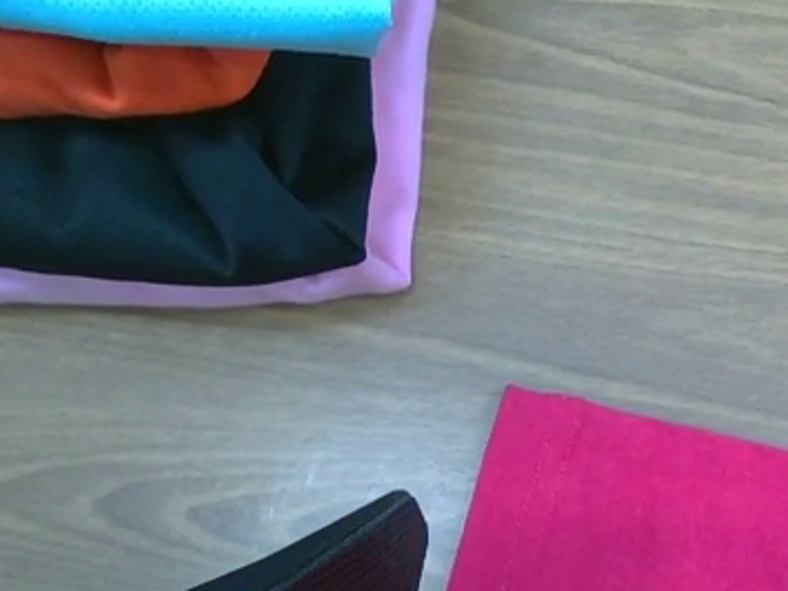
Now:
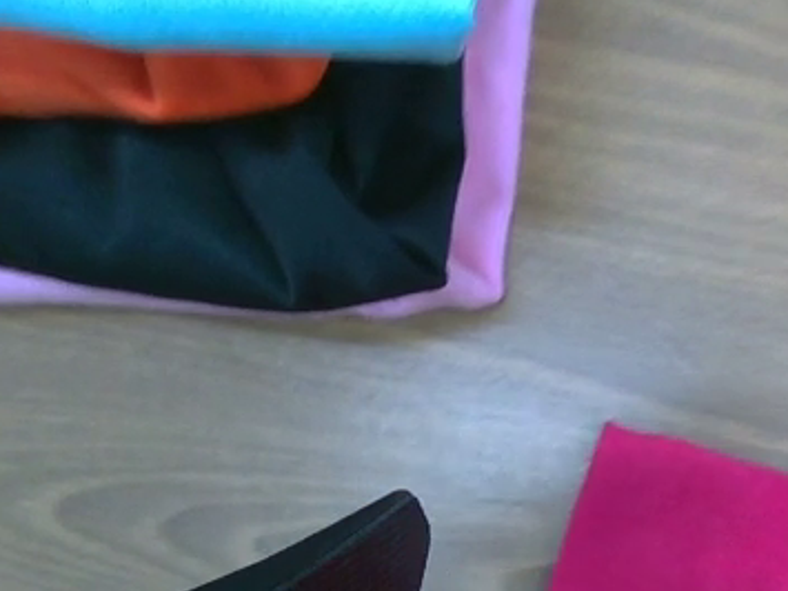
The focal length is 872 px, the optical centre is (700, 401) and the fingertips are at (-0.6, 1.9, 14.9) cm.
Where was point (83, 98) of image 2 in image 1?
[49, 98]
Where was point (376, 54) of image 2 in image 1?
[312, 47]
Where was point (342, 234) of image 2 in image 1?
[276, 212]
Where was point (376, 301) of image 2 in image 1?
[303, 277]
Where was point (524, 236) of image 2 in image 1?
[427, 234]
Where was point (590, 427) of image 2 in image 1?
[491, 392]
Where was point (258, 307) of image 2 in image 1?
[199, 284]
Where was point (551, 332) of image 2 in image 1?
[454, 313]
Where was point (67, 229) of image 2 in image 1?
[23, 220]
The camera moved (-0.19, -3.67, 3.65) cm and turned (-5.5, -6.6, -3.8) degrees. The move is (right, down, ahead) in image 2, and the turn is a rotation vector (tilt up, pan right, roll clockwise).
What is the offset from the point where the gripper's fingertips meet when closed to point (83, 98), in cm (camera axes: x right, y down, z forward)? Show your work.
Match in image 1: (49, 98)
Lens distortion: small
With the camera's turn undone = (49, 98) rotated by (5.5, 6.6, 3.8) degrees = (195, -11)
Parallax in x = 195 - 83 = 112 px
Pixels from centre = 195 - 700 = -505 px
Depth = (focal length * move right - pixels from centre * move ahead) / parallax = (872 * (-0.19) - (-505) * 3.65) / 112 = (-165.68 - (-1843.25)) / 112 = 1677.57 / 112 = 15.0 cm
Right of the camera: about -10.8 cm
Down from the camera: about -5.2 cm
From the fingertips = (right, down, depth) - fingertips = (-10.8, -5.2, 15.0) - (-0.6, 1.9, 14.9) = (-10.2, -7.1, 0.1) cm
Would the fingertips close on that exact spot? no
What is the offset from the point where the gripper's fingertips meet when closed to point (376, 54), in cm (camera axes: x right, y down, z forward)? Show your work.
Match in image 1: (312, 47)
Lens distortion: small
With the camera's turn undone = (312, 47) rotated by (5.5, 6.6, 3.8) degrees = (439, -59)
Parallax in y = -59 - 54 = -113 px
Pixels from centre = -59 - 401 = -460 px
Depth = (focal length * move down - pixels from centre * move ahead) / parallax = (872 * (-3.67) - (-460) * 3.65) / (-113) = (-3200.24 - (-1679)) / (-113) = -1521.24 / (-113) = 13.5 cm
Right of the camera = (x - centre x) * depth / focal length = (376 - 700) * 13.5 / 872 = -5.0 cm
Down from the camera = (y - centre y) * depth / focal length = (54 - 401) * 13.5 / 872 = -5.4 cm
From the fingertips = (right, down, depth) - fingertips = (-5.0, -5.4, 13.5) - (-0.6, 1.9, 14.9) = (-4.4, -7.3, -1.4) cm
Would the fingertips close on that exact spot? no
